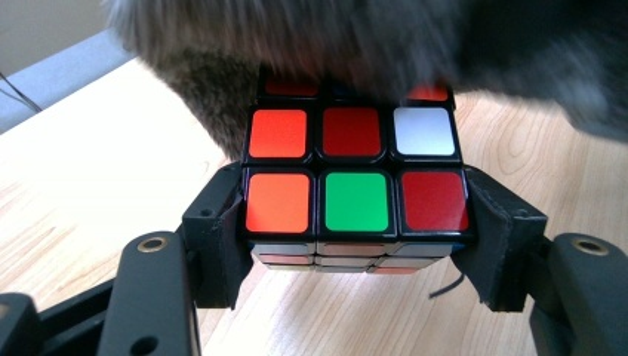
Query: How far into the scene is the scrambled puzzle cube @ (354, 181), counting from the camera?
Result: 8.7 cm.
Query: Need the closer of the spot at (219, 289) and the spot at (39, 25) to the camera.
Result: The spot at (219, 289).
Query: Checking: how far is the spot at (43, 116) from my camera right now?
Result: 36.9 cm.
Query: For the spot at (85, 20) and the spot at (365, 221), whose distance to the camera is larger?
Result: The spot at (85, 20).
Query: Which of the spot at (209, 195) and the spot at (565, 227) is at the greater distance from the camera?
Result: The spot at (565, 227).
